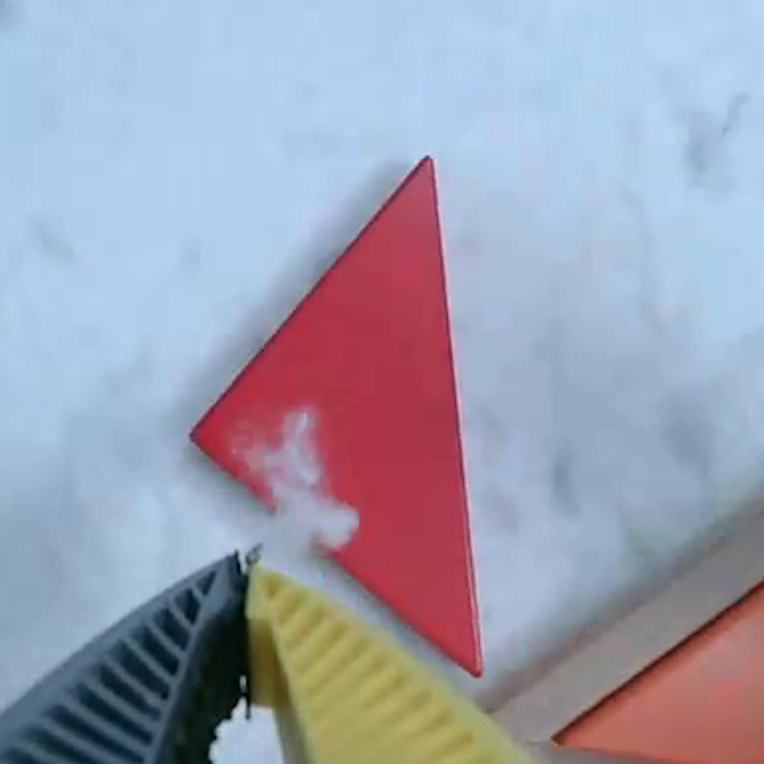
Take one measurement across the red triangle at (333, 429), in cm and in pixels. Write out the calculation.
Physical size ≈ 4.9 cm
Edges: (195, 443), (458, 417)
Apparent size = √((458 - 195)² + (443 - 417)²) = 264 px
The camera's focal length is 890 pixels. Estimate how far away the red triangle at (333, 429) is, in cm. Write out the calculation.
Depth = focal length · physical size / apparent size = 890 · 4.9 / 264 = 16.5 cm
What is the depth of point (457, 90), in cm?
17.6
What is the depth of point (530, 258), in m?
0.174
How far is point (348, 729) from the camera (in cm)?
9.7
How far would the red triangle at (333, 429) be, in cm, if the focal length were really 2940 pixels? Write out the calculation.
Depth = focal length · physical size / apparent size = 2940 · 4.9 / 264 = 54.6 cm
